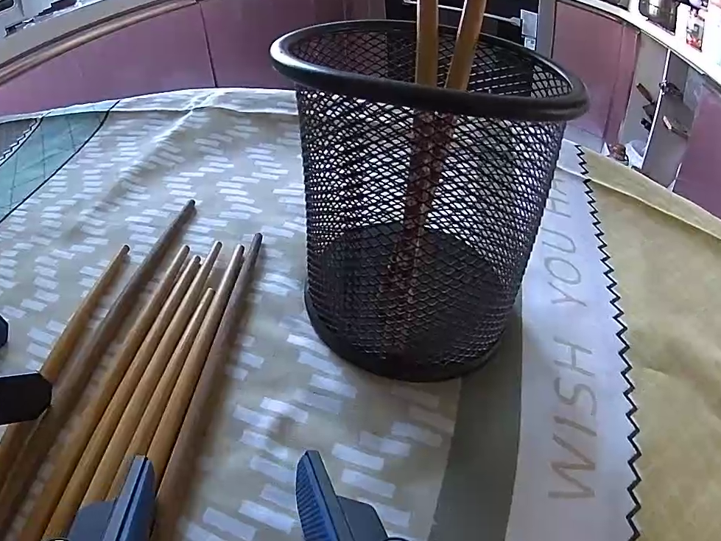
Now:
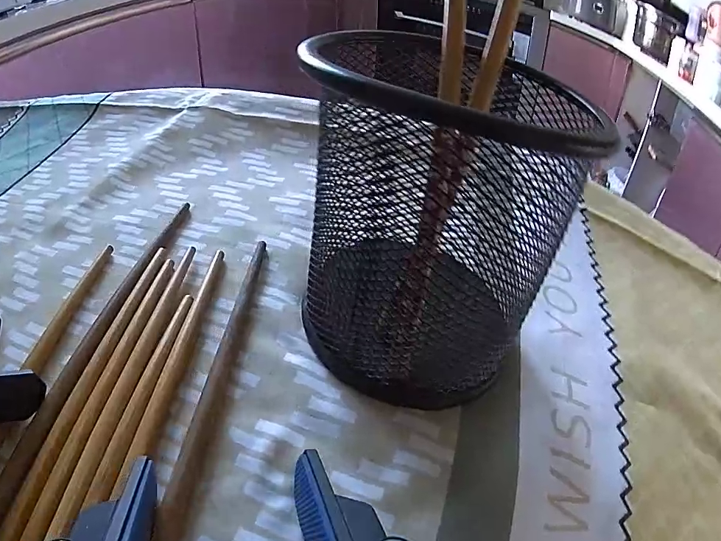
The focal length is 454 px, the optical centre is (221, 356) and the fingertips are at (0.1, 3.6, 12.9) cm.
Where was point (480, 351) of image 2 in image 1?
[477, 322]
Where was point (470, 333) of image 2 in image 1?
[466, 306]
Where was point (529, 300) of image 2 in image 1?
[522, 268]
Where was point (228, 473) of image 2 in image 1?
[234, 449]
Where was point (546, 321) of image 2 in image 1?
[548, 292]
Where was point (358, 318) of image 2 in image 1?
[352, 298]
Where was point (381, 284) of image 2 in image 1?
[373, 266]
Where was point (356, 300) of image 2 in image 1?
[350, 281]
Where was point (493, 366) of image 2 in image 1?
[493, 337]
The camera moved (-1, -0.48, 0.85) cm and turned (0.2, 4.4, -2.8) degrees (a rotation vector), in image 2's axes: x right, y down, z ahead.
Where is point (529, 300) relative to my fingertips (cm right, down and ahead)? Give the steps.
Same point in image 1: (522, 268)
Lens distortion: too large to triangulate
Depth ≈ 11.0 cm
Right of the camera ≈ 9.0 cm
Down from the camera ≈ -1.7 cm
From the fingertips = (right, down, depth) − fingertips = (9.0, -1.7, 11.0) − (0.1, 3.6, 12.9) = (8.9, -5.3, -1.9) cm
Is that point where the fingertips would close? no
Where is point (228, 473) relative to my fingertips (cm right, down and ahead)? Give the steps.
Same point in image 1: (234, 449)
Lens distortion: small
Without the rotation = (234, 449) rotated by (-0.2, -4.4, 2.8) degrees = (195, 450)
Disparity in x = 195 − 228 = -33 px
Pixels from centre = 195 − 221 = -26 px
Depth = (focal length × move right − pixels from centre × move ahead) / disparity = (454 × (-1) − (-26) × 0.85) / (-33) = (-454 − (-22.1)) / (-33) = -431.9 / (-33) = 13.1 cm
Right of the camera = (x − centre x) × depth / focal length = (228 − 221) × 13.1 / 454 = 0.2 cm
Down from the camera = (y − centre y) × depth / focal length = (473 − 356) × 13.1 / 454 = 3.4 cm
From the fingertips = (right, down, depth) − fingertips = (0.2, 3.4, 13.1) − (0.1, 3.6, 12.9) = (0.1, -0.2, 0.2) cm
Is that point where the fingertips would close? yes
